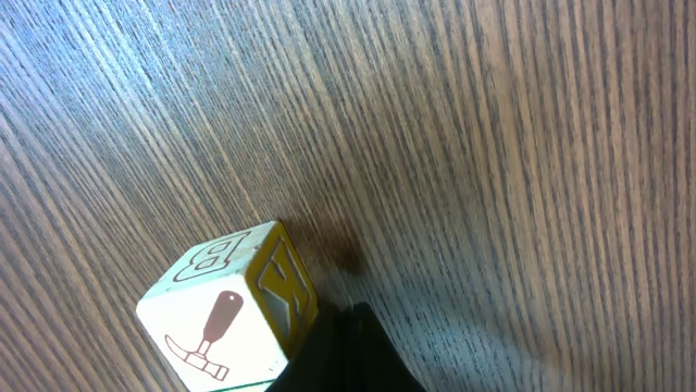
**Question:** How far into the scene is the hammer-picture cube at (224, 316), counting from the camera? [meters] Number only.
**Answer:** 0.080

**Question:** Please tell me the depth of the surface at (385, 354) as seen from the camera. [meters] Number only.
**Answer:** 0.065

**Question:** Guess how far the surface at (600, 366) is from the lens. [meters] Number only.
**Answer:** 0.111

